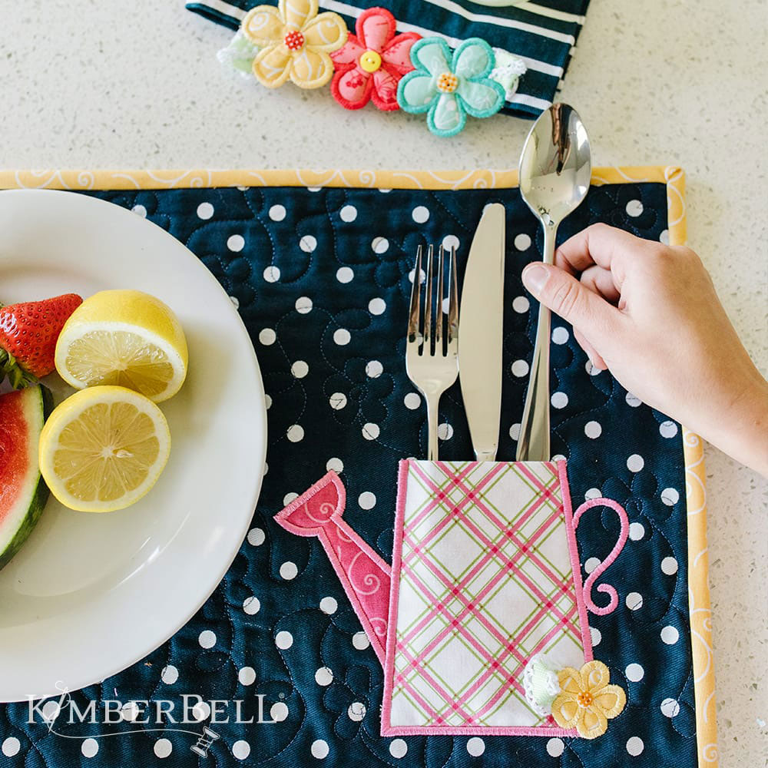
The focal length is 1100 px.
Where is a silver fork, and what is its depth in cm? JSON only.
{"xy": [433, 337], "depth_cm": 54.9}
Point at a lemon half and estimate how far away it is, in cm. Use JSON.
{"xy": [124, 345], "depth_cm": 51.0}
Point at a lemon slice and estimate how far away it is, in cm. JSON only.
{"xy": [103, 448], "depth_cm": 51.0}
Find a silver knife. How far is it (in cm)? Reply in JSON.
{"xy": [484, 334], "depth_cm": 54.8}
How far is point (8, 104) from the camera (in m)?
0.58
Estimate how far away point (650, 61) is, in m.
0.59
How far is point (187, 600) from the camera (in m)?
0.51
